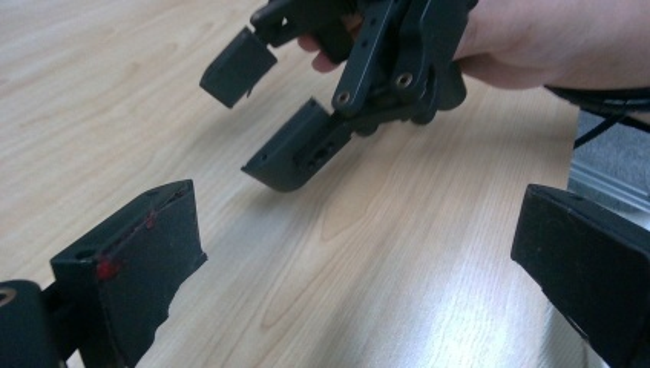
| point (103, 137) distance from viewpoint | 9.2 in |
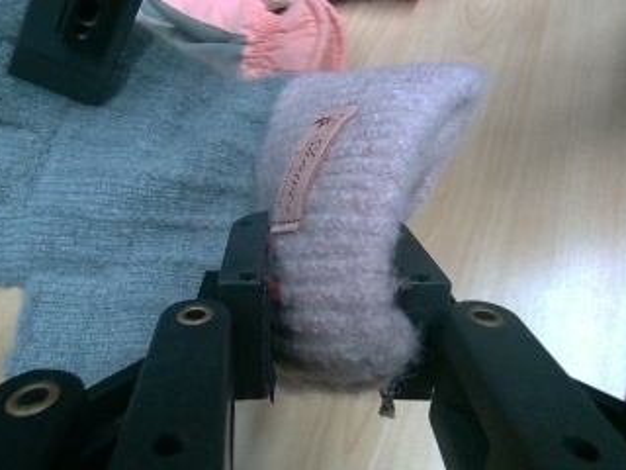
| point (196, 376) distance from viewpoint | 2.2 in |
